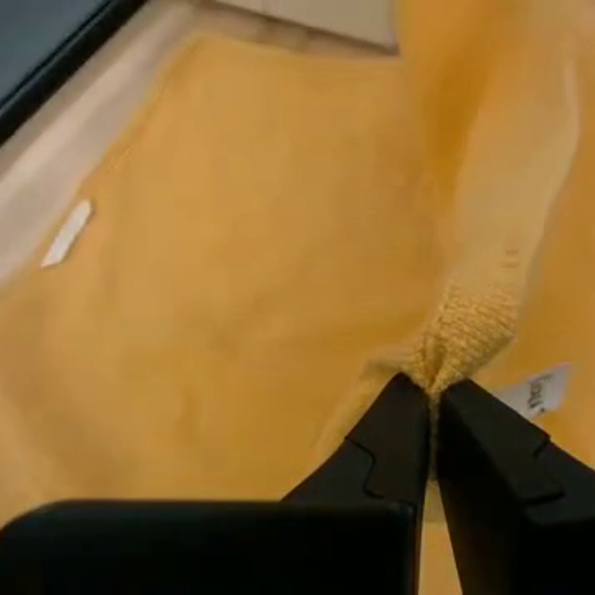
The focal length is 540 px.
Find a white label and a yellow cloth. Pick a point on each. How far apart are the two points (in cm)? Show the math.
White label: pixel (78, 220), depth ≈ 43.1 cm
Yellow cloth: pixel (313, 253), depth ≈ 40.0 cm
Difference across the image ≈ 19.6 cm
Depth difference = 43.1 − 40.0 = 3.1 cm
Total distance = √(difference across the image² + depth difference²) = √(19.6² + 3.1²) = 19.8 cm
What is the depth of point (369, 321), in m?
0.372
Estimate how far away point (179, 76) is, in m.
0.502
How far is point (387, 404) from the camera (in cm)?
8.7
